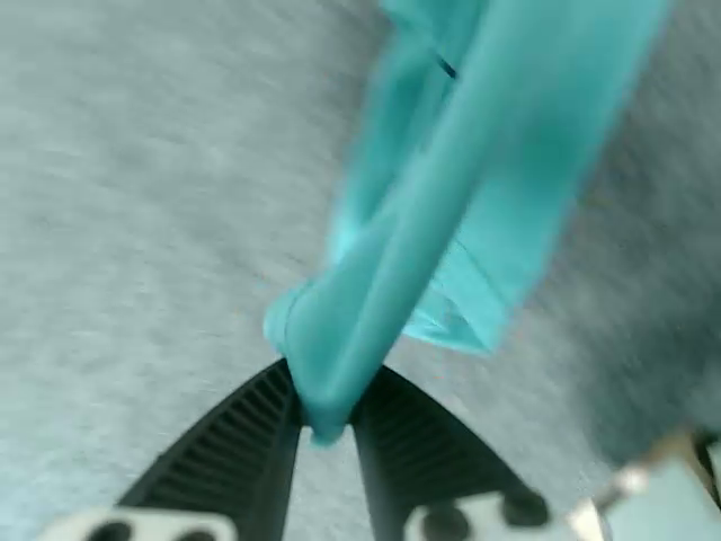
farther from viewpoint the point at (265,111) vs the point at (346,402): the point at (265,111)
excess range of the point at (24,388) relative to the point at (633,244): 4.5 in
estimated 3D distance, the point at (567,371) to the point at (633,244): 2.6 in
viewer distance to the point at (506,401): 9.8 in
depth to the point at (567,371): 9.4 in
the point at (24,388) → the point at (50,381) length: 1.0 in
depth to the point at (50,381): 13.0 in
